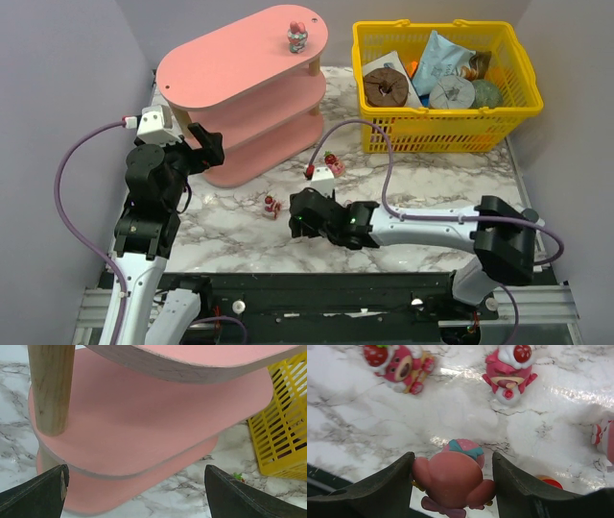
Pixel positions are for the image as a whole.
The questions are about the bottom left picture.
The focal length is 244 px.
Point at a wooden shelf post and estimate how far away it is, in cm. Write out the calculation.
Pixel: (50, 375)
Endpoints: (30, 365), (73, 360)
Size in pixels = sqrt((73 - 30)**2 + (365 - 360)**2) = 43 px
Real size ~ 3.0 cm
Depth = focal length * real size / size in pixels = 244 * 3.0 / 43 = 17.0 cm
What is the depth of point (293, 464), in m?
0.481
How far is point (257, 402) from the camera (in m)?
0.378
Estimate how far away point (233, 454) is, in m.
0.573
